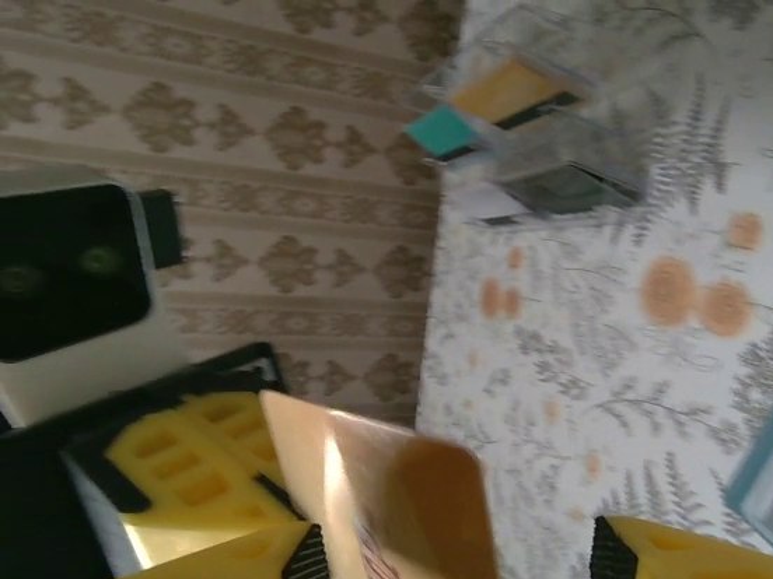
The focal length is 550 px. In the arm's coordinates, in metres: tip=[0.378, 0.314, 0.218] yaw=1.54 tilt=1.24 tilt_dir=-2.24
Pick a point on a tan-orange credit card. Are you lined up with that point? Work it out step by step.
Tan-orange credit card: pixel (395, 511)
Spot straight below the gripper: (459, 543)
Error right in the picture ≈ 0.003 m
Error up in the picture ≈ 0.006 m
Picture right, in the arm's axes = (cos(yaw), sin(yaw)) = (cos(1.54), sin(1.54)) = (0.031, 1.000)
Picture up, in the arm's axes = (-sin(yaw), cos(yaw)) = (-1.000, 0.031)
Move = error right × picture right + error up × picture up = 0.003 × (0.031, 1.000) + 0.006 × (-1.000, 0.031) = (-0.006, 0.003) m
Goal = tip + move = (0.378, 0.314) + (-0.006, 0.003) = (0.372, 0.317) m
Length of the move = √((-0.006)² + 0.003²) = 0.007 m
Lined up (within 0.02 m)? 0.007 < 0.02, so yes
